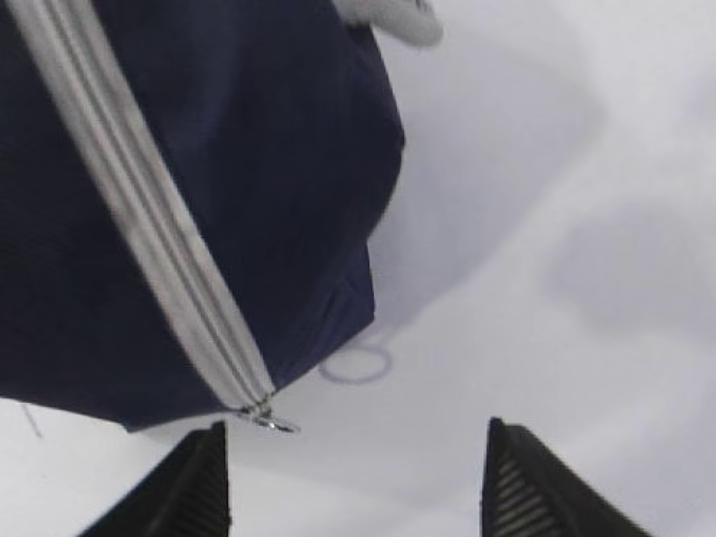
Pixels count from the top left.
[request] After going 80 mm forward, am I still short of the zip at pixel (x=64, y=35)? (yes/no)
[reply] no
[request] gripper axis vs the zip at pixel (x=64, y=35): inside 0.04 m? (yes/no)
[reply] no
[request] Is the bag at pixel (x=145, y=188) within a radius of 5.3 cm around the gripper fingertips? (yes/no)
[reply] no
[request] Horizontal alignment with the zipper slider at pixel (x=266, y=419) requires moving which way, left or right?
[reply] left
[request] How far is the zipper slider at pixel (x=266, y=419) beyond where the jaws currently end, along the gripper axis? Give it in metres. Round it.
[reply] 0.19 m
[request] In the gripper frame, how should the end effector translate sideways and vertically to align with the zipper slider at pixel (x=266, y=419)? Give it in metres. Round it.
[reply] left 0.04 m, down 0.11 m
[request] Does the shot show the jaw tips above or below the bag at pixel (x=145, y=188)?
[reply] below
